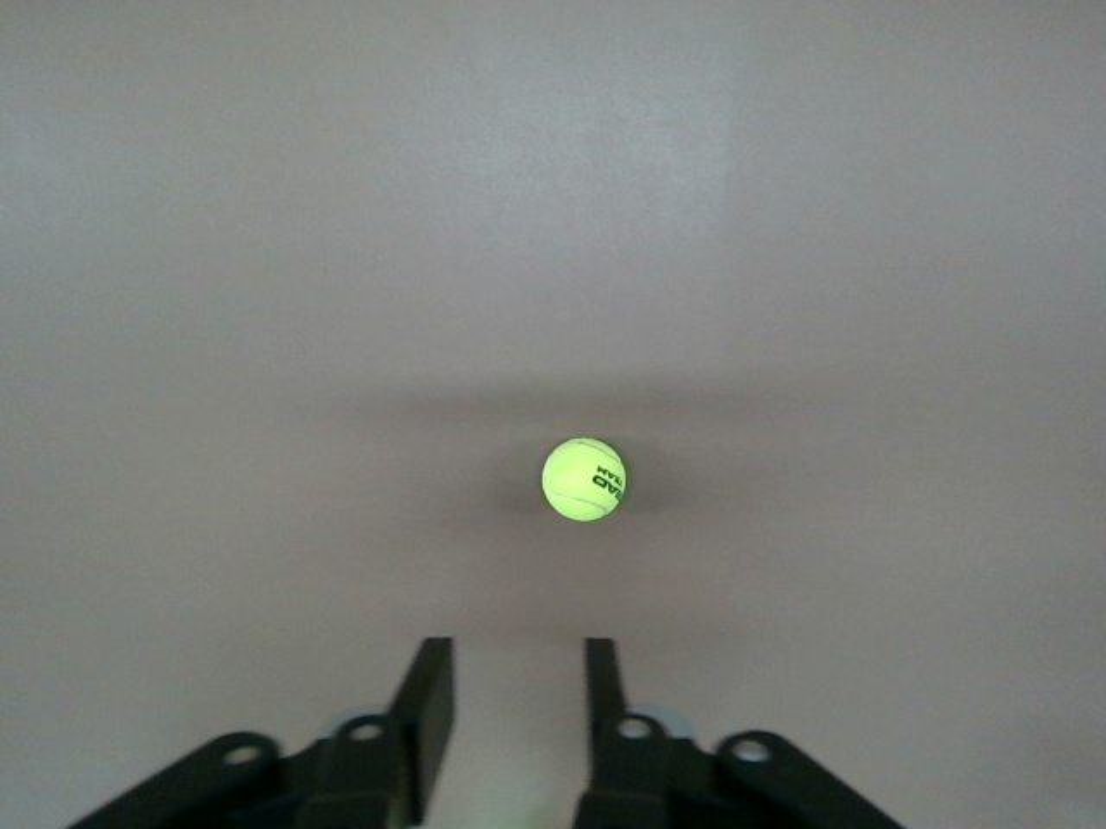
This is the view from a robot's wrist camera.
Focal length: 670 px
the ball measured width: 6.1 cm
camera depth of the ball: 47.3 cm
